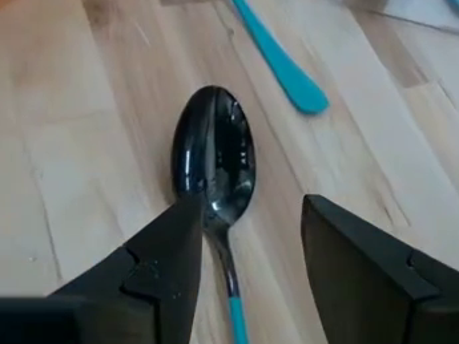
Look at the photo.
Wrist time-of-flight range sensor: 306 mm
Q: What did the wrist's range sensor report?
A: The wrist range sensor reported 306 mm.
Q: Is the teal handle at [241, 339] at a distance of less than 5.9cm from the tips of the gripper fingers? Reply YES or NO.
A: NO
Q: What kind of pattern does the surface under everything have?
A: Light wood grain in planks
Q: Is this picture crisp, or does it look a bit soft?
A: A bit soft
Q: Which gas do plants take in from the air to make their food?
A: Carbon dioxide
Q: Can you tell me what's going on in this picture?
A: A shiny black spoon with a teal handle lies on a wooden surface between two dark gripper fingers, with another teal-ended item nearby.
